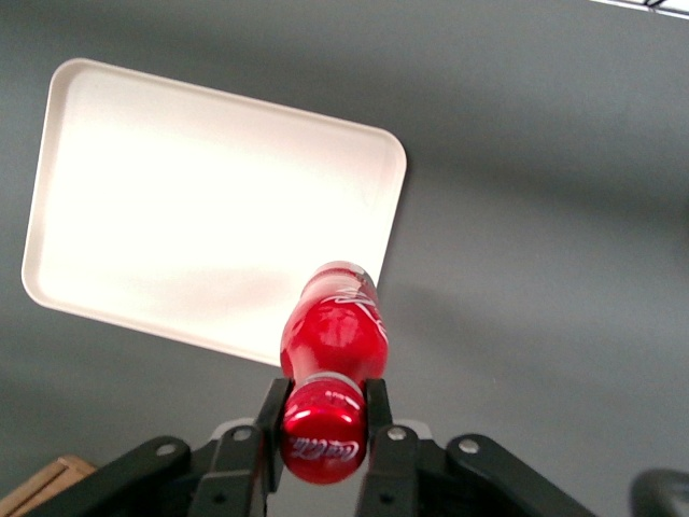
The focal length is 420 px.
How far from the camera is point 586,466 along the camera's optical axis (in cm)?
46.3

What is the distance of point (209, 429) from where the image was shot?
0.47m

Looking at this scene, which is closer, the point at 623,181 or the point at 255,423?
the point at 255,423

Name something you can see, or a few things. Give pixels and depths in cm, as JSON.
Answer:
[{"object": "red cap", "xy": [321, 434], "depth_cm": 12.0}]

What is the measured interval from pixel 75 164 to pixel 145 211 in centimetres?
9.0

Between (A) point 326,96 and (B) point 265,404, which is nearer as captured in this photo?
(B) point 265,404

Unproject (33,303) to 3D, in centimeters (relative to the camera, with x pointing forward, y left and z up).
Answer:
(45.9, 35.3, -5.0)

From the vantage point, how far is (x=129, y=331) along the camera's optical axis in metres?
0.46

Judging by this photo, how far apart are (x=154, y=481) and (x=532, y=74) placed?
463mm

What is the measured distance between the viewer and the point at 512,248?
0.44m

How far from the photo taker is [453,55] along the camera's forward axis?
41.8cm

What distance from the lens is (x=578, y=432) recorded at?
45.9 centimetres

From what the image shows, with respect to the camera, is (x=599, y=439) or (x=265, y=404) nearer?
(x=265, y=404)

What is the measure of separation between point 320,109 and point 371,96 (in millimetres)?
55

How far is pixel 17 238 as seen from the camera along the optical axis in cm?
45.2

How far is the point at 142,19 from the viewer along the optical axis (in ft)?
1.38

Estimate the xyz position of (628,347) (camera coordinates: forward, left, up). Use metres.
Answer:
(0.447, -0.303, -0.096)

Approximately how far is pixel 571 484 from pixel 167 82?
62.3cm
